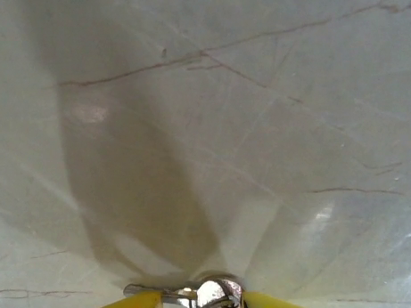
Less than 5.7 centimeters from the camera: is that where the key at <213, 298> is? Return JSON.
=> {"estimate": false}
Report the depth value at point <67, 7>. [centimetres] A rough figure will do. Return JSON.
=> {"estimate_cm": 6}
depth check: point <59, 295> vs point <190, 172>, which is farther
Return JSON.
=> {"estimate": "point <59, 295>"}
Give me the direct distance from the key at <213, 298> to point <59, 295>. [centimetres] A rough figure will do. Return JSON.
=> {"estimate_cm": 5}
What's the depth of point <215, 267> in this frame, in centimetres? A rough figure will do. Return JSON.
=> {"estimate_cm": 9}
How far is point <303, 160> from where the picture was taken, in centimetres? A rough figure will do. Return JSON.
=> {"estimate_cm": 7}
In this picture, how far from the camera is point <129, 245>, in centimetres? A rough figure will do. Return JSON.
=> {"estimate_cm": 9}
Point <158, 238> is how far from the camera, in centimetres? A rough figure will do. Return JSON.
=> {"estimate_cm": 8}
